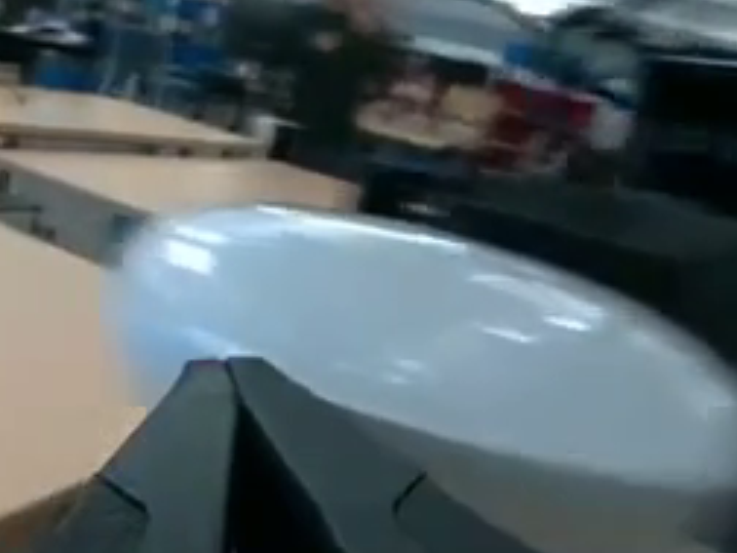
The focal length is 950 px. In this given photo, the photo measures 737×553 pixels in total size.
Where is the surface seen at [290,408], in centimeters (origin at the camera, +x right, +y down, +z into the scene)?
(-0.8, 1.2, 9.1)

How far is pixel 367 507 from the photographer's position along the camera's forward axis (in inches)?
2.82

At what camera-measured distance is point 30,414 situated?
2.729 feet

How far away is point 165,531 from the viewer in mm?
65

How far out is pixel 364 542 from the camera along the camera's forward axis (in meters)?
0.067

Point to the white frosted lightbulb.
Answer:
[440, 355]

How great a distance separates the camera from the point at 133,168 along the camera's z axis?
102.17 inches

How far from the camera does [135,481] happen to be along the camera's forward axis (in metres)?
0.072

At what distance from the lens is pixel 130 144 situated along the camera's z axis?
2.877 meters

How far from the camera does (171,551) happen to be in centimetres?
6.2

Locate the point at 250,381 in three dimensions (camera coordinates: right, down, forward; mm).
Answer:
(-12, 11, 98)
